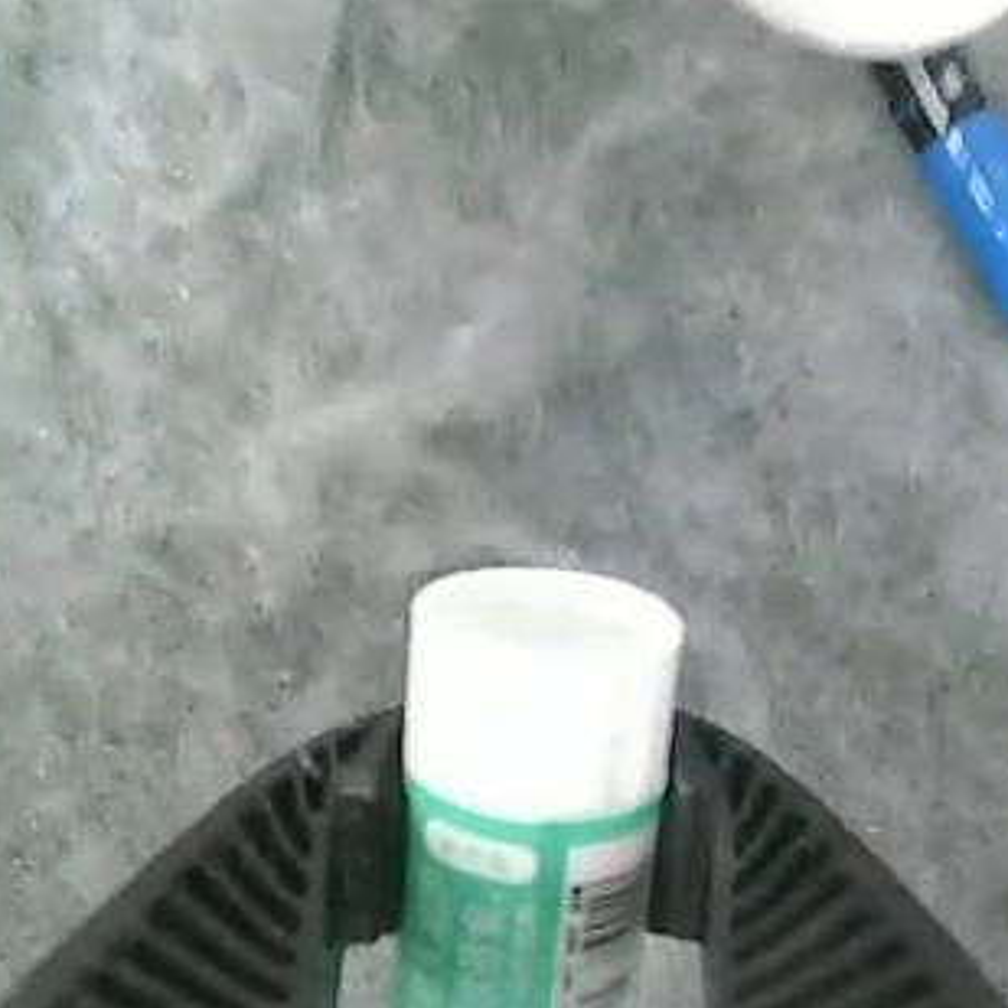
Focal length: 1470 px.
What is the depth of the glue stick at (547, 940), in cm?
11.8
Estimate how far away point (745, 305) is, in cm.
17.2
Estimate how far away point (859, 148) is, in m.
0.172
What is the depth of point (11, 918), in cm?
17.7
